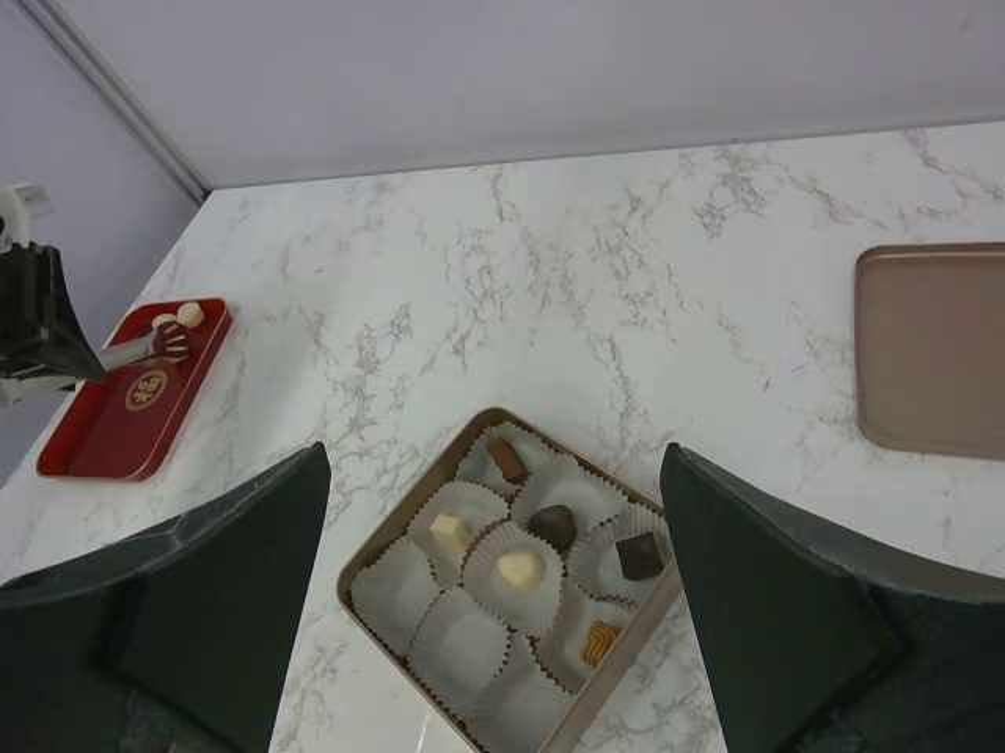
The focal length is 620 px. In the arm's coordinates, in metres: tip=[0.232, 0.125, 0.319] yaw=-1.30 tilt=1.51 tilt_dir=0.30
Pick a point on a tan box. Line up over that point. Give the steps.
Tan box: at (605, 678)
Going straight down, the gripper lands at: (648, 686)
Gap right in the image ≈ -0.022 m
Gap up in the image ≈ 0.001 m
Image right, in the arm's axes = (cos(yaw), sin(yaw)) = (cos(-1.30), sin(-1.30)) = (0.267, -0.964)
Image up, in the arm's axes = (-sin(yaw), cos(yaw)) = (0.964, 0.267)
Move = gap right × image right + gap up × image up = -0.022 × (0.267, -0.964) + 0.001 × (0.964, 0.267) = (-0.005, 0.021) m
Goal = tip + move = (0.232, 0.125) + (-0.005, 0.021) = (0.227, 0.146) m
Distance to move = √((-0.005)² + 0.021²) = 0.022 m
Lined up already (within 0.02 m)? 0.022 ≥ 0.02, so no
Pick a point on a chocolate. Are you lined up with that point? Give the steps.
Chocolate: at (639, 557)
Going straight down, the gripper lands at: (648, 686)
Gap right in the image ≈ 0.008 m
Gap up in the image ≈ 0.077 m
Image right, in the arm's axes = (cos(yaw), sin(yaw)) = (cos(-1.30), sin(-1.30)) = (0.267, -0.964)
Image up, in the arm's axes = (-sin(yaw), cos(yaw)) = (0.964, 0.267)
Move = gap right × image right + gap up × image up = 0.008 × (0.267, -0.964) + 0.077 × (0.964, 0.267) = (0.076, 0.013) m
Goal = tip + move = (0.232, 0.125) + (0.076, 0.013) = (0.308, 0.138) m
Distance to move = √(0.076² + 0.013²) = 0.077 m
Lined up (within 0.02 m)? 0.077 ≥ 0.02, so no
